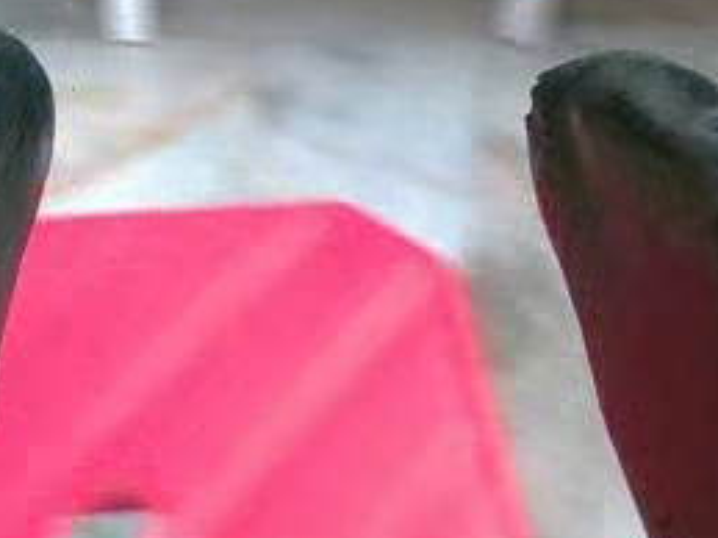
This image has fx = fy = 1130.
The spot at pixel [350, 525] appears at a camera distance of 38.4 cm.
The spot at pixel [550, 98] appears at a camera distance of 11.1 cm.
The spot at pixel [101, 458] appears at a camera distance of 38.7 cm.
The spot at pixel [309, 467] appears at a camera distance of 39.6 cm.
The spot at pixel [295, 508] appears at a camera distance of 38.5 cm.
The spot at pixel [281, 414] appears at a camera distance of 40.7 cm.
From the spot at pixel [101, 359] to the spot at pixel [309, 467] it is 8.6 cm.
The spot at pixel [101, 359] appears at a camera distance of 41.2 cm.
